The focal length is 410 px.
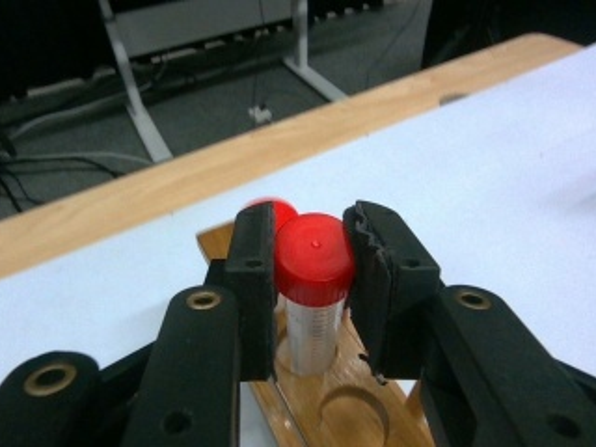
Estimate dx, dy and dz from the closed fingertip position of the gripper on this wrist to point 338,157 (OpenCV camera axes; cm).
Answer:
(3.3, -6.8, 25.9)

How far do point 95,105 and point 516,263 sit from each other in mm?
1810

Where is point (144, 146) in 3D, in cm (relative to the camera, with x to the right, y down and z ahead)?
(-56.8, -28.5, 146.3)

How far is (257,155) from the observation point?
0.411 metres

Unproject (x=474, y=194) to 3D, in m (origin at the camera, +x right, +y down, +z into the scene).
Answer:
(0.141, -0.023, 0.334)

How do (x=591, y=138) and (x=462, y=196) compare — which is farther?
(x=591, y=138)

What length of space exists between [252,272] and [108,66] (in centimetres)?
211.1

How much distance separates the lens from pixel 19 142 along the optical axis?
151.4cm

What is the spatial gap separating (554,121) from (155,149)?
126.0 cm

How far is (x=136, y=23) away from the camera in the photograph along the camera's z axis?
1.416 m

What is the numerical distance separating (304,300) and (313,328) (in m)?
0.012

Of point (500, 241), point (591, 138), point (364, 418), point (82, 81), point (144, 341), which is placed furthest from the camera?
point (82, 81)

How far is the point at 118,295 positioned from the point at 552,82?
493 mm

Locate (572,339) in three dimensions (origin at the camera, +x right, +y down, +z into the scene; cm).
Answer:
(16.0, 6.8, 24.4)

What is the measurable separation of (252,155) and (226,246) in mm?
242

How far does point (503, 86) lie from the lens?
0.459m

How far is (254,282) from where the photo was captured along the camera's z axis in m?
0.075

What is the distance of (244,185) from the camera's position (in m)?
0.346

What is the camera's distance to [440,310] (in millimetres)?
70

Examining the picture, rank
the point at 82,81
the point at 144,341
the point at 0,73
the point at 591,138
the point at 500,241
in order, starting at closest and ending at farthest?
the point at 144,341, the point at 500,241, the point at 591,138, the point at 0,73, the point at 82,81

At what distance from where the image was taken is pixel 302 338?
10.7cm

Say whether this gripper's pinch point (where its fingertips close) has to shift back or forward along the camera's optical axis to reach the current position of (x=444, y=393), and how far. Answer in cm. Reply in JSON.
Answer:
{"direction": "back", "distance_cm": 4.2}

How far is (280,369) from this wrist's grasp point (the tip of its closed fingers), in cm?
5.2

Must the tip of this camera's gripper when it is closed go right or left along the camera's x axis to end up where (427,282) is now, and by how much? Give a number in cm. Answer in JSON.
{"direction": "right", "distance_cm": 2.0}

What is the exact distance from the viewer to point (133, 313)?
25.7 cm

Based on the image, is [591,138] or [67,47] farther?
[67,47]

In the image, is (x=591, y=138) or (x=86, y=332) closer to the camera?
(x=86, y=332)
